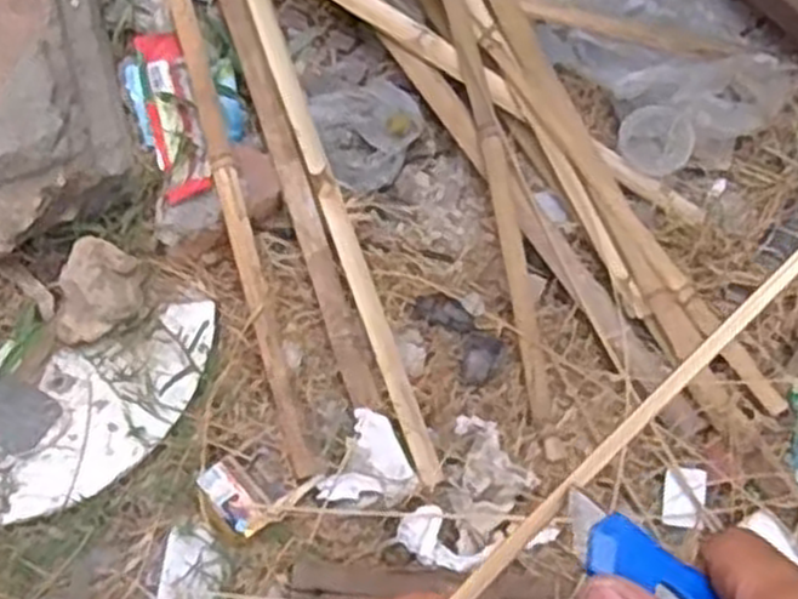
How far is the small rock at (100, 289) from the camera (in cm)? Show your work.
Edges: (91, 235), (91, 344)
Actual size ≈ 10.0 cm
Apparent size = 344 - 235 = 109 px
Focal length ≈ 970 px
Distance from the camera = focal length * actual size / apparent size = 970 * 10.0 / 109 = 89.0 cm
